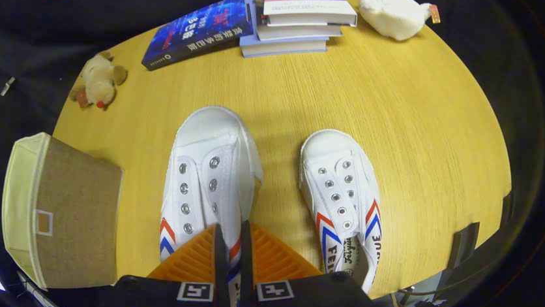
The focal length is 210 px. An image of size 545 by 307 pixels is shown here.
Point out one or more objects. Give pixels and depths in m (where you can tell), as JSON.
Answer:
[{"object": "white plush toy", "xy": [394, 12]}, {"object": "wooden table", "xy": [419, 113]}, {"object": "storage box", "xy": [69, 211], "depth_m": 0.180}, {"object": "blue book", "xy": [197, 32], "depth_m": 0.351}, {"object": "small tan plush toy", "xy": [99, 81], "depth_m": 0.366}]

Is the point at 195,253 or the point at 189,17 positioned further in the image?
the point at 189,17

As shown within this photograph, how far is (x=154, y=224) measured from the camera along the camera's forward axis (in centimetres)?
28.4

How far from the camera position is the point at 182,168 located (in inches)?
5.67

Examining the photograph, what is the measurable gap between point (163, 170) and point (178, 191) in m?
0.211

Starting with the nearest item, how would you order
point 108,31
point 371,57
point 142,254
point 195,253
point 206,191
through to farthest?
point 195,253, point 206,191, point 142,254, point 371,57, point 108,31

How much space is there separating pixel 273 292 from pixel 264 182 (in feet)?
0.744

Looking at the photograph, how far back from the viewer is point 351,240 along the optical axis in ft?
0.644

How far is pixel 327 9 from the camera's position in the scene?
27.9 centimetres

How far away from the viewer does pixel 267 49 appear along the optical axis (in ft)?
1.173

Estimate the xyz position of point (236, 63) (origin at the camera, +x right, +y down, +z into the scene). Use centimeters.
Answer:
(-6.4, -19.7, 37.3)

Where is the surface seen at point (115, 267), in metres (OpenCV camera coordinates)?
(-0.260, 0.242, 0.249)

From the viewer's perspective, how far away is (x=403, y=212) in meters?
0.246

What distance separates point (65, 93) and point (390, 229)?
1.278 metres

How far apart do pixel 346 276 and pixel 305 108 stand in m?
0.282

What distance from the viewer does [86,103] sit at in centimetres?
38.7

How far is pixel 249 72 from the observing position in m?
0.359

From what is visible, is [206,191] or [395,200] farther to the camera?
[395,200]
